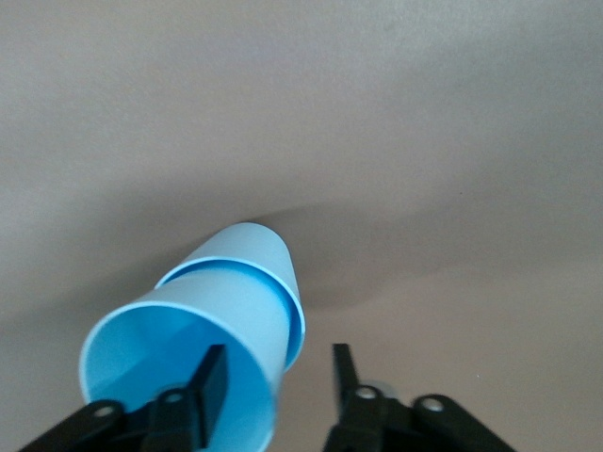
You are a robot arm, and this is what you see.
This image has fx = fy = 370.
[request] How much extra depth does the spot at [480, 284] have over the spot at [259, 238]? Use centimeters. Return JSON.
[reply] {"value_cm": 4.2}
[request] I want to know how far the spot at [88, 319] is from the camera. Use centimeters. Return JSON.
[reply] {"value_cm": 26.3}
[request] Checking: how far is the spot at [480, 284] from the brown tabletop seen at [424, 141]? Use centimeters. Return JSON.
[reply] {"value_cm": 10.9}
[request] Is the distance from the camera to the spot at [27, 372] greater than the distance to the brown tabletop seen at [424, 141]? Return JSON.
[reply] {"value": true}
